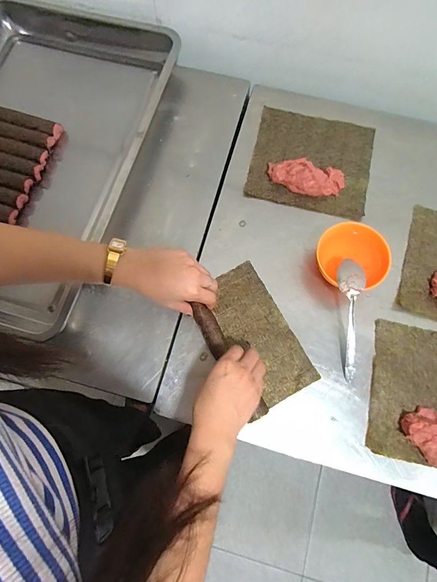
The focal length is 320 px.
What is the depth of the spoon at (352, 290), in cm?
46.5
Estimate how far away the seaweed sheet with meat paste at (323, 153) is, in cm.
54.9
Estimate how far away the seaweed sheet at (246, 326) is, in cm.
46.6
